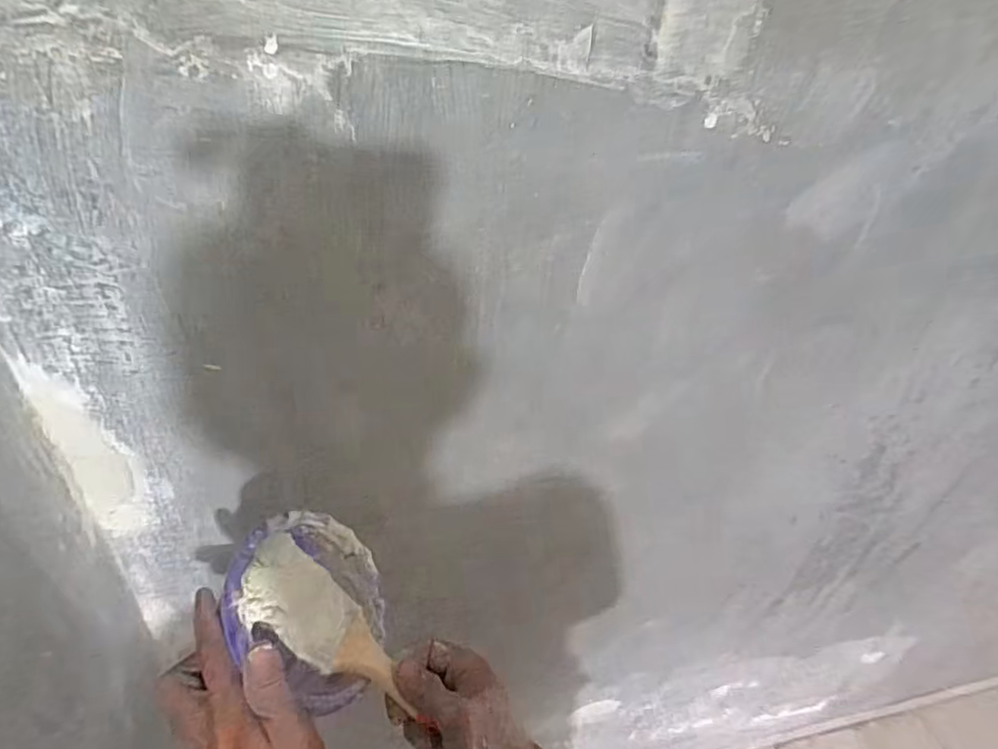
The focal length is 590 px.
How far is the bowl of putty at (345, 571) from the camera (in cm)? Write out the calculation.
Edges: (312, 511), (313, 717)
True span: about 14.0 cm
Apparent span = sqrt((313 - 312)^2 + (717 - 511)^2) = 206 px
Distance = focal length * true span / apparent span = 590 * 14.0 / 206 = 40.1 cm
